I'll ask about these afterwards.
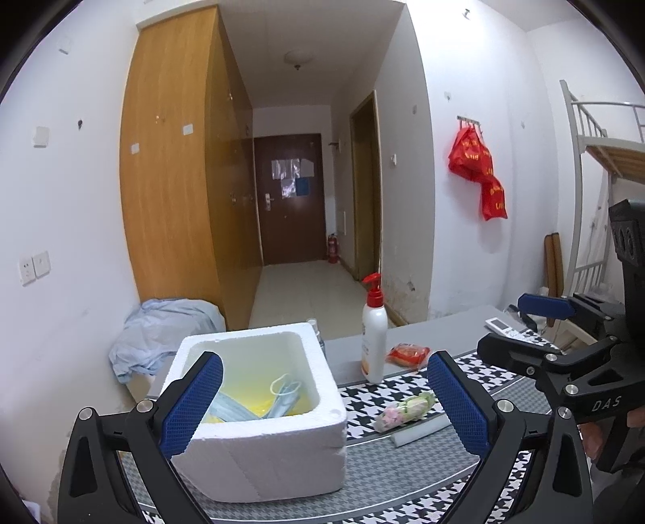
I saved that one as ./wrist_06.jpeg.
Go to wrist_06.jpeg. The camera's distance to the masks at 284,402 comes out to 29.6 cm.
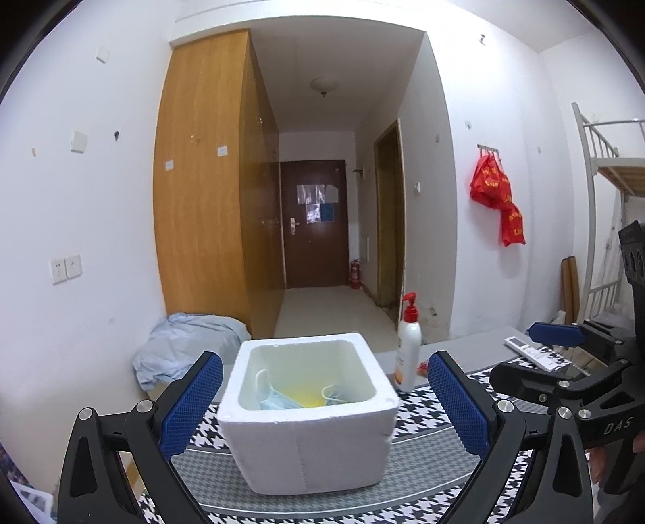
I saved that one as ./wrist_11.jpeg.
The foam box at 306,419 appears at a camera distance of 19.7 cm.
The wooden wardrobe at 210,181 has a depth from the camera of 123.4 cm.
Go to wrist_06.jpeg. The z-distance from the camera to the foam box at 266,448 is 16.5 cm.
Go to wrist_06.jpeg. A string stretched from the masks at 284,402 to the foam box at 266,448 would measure 13.3 cm.
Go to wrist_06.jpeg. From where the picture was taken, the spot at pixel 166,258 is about 122.8 cm away.
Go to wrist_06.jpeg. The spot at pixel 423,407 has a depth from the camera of 31.5 cm.
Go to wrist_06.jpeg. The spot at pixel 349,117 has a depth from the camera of 250.3 cm.
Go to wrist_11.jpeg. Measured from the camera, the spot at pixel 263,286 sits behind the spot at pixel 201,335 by 81.1 cm.
